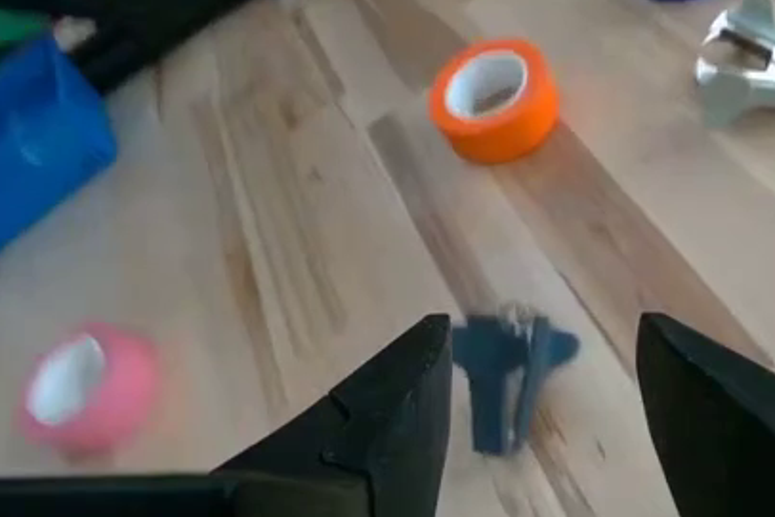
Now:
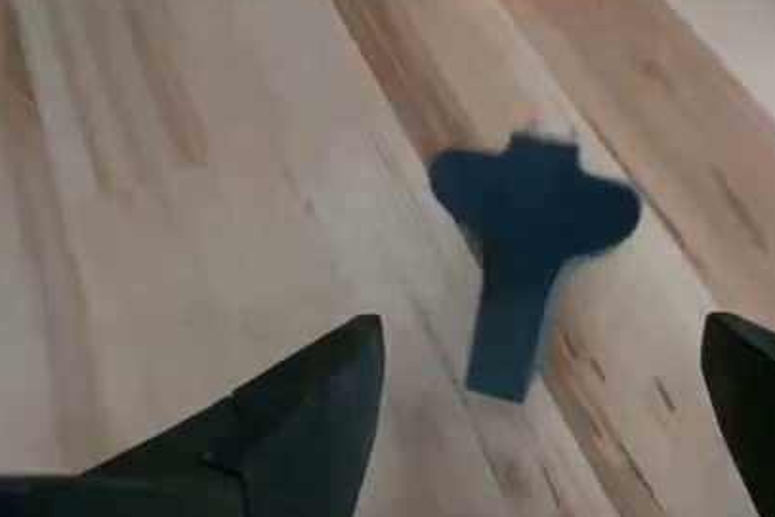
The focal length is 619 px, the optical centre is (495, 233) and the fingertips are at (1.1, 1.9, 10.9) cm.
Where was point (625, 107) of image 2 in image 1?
[583, 259]
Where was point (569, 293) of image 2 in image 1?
[545, 390]
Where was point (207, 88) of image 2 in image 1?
[344, 282]
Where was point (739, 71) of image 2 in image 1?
[658, 221]
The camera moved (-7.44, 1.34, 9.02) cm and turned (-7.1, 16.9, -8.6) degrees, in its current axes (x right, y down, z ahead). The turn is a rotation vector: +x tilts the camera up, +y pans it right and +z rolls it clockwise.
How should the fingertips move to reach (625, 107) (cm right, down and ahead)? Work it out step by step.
Match in image 1: (583, 259)
Lens distortion: small
With the camera's turn undone = (583, 259) rotated by (7.1, -16.9, 8.6) degrees = (400, 181)
Shift in x = 400 - 625 = -225 px
Pixels from centre = 400 - 495 = -95 px
Depth = (focal length * move right - pixels from centre * move ahead) / shift = (619 * (-7.44) - (-95) * 9.02) / (-225) = (-4605.36 - (-856.9)) / (-225) = -3748.46 / (-225) = 16.7 cm
Right of the camera = (x - centre x) * depth / focal length = (625 - 495) * 16.7 / 619 = 3.5 cm
Down from the camera = (y - centre y) * depth / focal length = (107 - 233) * 16.7 / 619 = -3.4 cm
Offset = (right, down, depth) - fingertips = (3.5, -3.4, 16.7) - (1.1, 1.9, 10.9) = (2.4, -5.3, 5.8) cm
Is that point where the fingertips would close? no
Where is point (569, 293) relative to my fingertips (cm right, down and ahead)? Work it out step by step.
Match in image 1: (545, 390)
Lens distortion: small
With the camera's turn undone = (545, 390) rotated by (7.1, -16.9, 8.6) degrees = (343, 305)
Shift in x = 343 - 569 = -226 px
Pixels from centre = 343 - 495 = -152 px
Depth = (focal length * move right - pixels from centre * move ahead) / shift = (619 * (-7.44) - (-152) * 9.02) / (-226) = (-4605.36 - (-1371.04)) / (-226) = -3234.32 / (-226) = 14.3 cm
Right of the camera = (x - centre x) * depth / focal length = (569 - 495) * 14.3 / 619 = 1.7 cm
Down from the camera = (y - centre y) * depth / focal length = (293 - 233) * 14.3 / 619 = 1.4 cm
Offset = (right, down, depth) - fingertips = (1.7, 1.4, 14.3) - (1.1, 1.9, 10.9) = (0.6, -0.5, 3.4) cm
Is that point where the fingertips would close? no
